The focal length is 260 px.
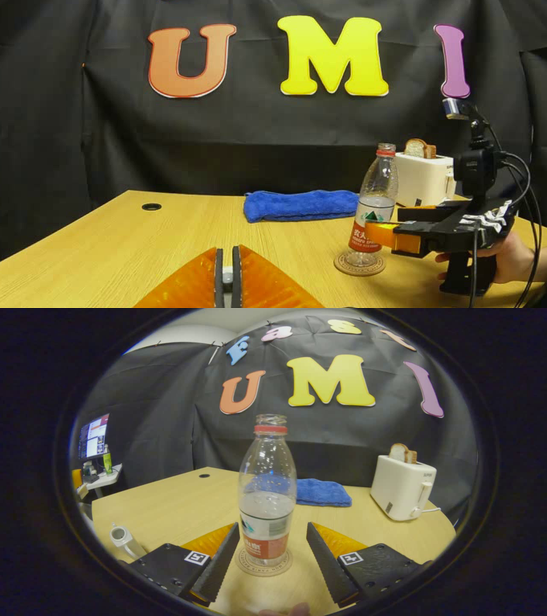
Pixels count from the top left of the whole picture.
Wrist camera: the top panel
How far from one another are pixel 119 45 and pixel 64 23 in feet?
0.869

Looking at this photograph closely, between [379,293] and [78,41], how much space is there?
1181mm

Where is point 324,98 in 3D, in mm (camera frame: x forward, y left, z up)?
(729, -156, 180)

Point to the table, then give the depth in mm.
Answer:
(104, 251), 328 mm

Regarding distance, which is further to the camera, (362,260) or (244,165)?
(244,165)

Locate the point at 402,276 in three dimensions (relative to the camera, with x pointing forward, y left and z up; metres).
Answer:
(0.316, -0.210, -0.214)

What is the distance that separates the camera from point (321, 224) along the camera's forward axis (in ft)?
1.810

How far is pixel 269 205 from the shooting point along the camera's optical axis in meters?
0.615

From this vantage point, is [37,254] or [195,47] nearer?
[37,254]

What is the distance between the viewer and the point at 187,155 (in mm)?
749

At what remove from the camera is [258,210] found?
586 mm

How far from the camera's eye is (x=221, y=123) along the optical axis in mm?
740

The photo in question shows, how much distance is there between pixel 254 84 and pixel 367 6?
0.516 metres

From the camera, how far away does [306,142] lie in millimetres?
735

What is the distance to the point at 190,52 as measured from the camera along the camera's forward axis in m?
0.737

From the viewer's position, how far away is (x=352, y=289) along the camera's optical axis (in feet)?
0.983

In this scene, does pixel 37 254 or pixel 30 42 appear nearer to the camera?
pixel 37 254

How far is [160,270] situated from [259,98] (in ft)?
1.910
